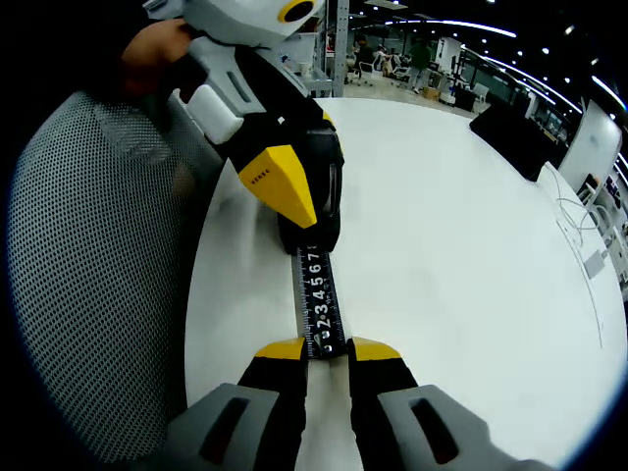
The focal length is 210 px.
> Judging by the image, how wide do you think the black tape measure is? Reply in plain English.
Maybe 2.4 cm.
> Compute the depth of the black tape measure in camera coordinates. Reply in plain English.
12.0 cm or so.
